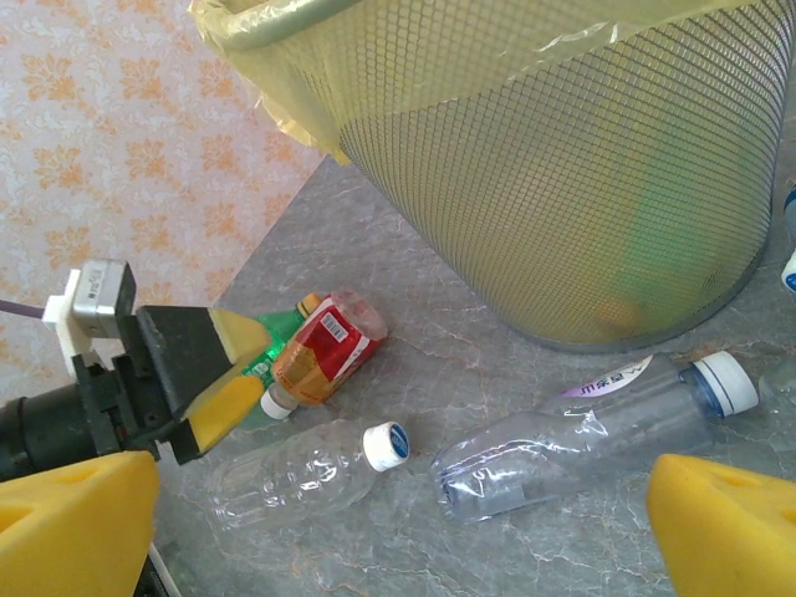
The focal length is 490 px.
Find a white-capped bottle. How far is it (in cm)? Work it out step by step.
Pixel: (311, 468)
Edges: (296, 435), (327, 513)
Apparent span = √((327 - 296)² + (513 - 435)²) = 84 px
Actual span ≈ 7.3 cm
Distance from the camera = focal length × actual span / apparent span = 490 × 7.3 / 84 = 42.6 cm
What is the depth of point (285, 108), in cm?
21.4
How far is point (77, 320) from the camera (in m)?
0.288
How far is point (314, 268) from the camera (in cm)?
56.9
